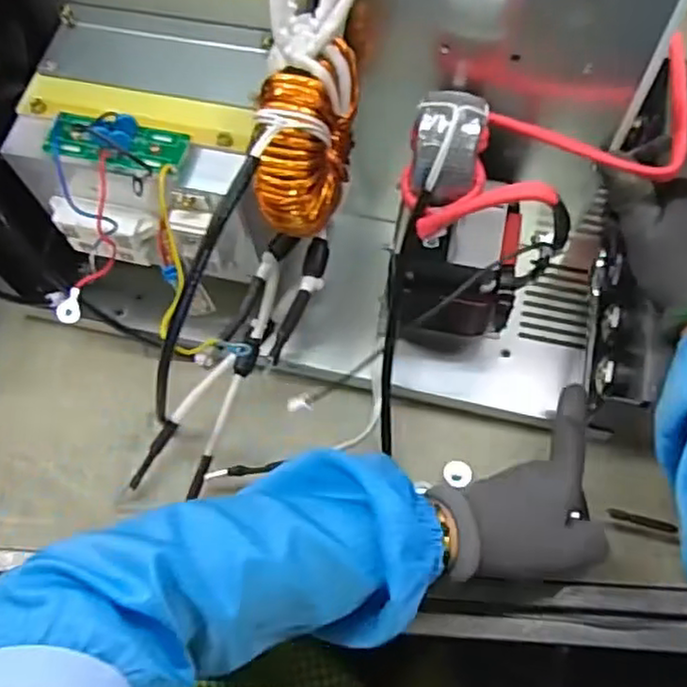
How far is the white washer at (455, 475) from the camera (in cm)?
50.9
